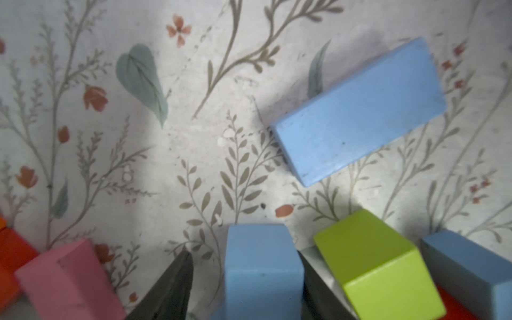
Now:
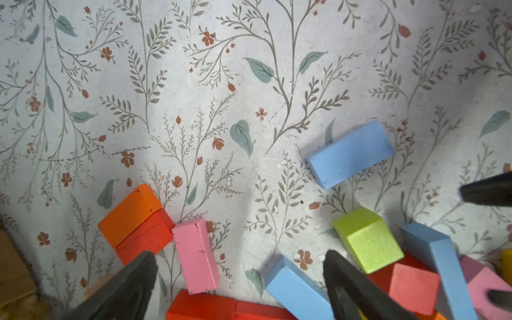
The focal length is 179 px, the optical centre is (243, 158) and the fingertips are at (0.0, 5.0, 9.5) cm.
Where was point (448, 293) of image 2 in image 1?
out of view
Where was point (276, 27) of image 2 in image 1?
out of view
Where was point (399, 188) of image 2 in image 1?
[430, 175]
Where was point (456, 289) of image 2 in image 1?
out of view
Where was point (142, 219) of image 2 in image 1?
out of view
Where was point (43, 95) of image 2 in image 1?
out of view
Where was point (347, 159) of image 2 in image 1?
[350, 128]
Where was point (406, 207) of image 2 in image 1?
[434, 207]
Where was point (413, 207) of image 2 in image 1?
[446, 206]
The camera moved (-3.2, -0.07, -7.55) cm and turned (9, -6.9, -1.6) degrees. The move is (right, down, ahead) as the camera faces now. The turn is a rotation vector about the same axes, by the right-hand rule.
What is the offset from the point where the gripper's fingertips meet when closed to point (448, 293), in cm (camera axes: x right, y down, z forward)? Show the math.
In image 1: out of view, so can't triangulate
Estimated depth ≈ 12.2 cm
Right of the camera ≈ 14.1 cm
Down from the camera ≈ 8.6 cm
Offset = (right, down, depth) − fingertips = (14.1, 8.6, 12.2) − (0.0, 5.0, 9.5) = (14.1, 3.6, 2.7) cm
Between the fingers? no
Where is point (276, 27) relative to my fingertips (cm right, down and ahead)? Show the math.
In image 1: out of view, so can't triangulate
Estimated depth ≈ 15.3 cm
Right of the camera ≈ 2.8 cm
Down from the camera ≈ -10.5 cm
Offset = (right, down, depth) − fingertips = (2.8, -10.5, 15.3) − (0.0, 5.0, 9.5) = (2.8, -15.5, 5.8) cm
Between the fingers? no
